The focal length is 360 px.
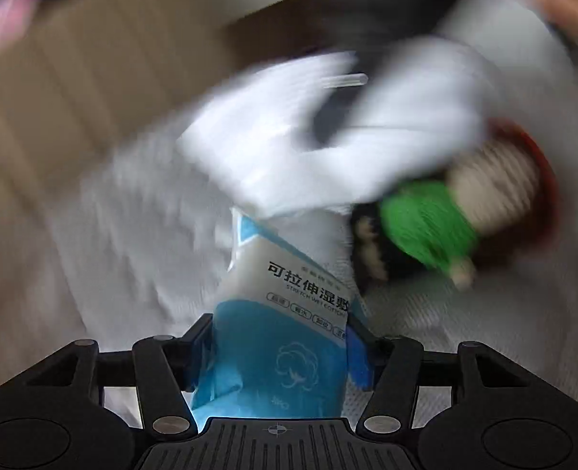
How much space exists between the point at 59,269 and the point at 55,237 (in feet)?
0.320

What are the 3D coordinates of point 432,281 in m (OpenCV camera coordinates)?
(0.089, 0.029, 0.208)

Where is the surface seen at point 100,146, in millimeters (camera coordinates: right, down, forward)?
(-368, -174, 617)

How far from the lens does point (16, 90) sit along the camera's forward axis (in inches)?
18.66

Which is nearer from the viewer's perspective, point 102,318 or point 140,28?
point 102,318

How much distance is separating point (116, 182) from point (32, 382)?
0.489 metres

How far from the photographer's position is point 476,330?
17.4 centimetres

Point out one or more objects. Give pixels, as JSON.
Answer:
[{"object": "white wipe sheet", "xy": [275, 148]}]

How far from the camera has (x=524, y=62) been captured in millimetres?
881

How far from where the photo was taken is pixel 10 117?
1.580 feet

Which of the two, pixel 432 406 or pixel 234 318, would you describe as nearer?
pixel 234 318

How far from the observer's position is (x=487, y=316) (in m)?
0.178

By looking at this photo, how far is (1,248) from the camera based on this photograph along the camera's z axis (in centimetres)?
51.2

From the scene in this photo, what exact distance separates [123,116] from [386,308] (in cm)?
63.8

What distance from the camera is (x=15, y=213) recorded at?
0.533 m

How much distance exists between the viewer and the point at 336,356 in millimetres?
127

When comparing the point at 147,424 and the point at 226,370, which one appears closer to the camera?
the point at 147,424

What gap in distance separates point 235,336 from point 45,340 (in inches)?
11.14
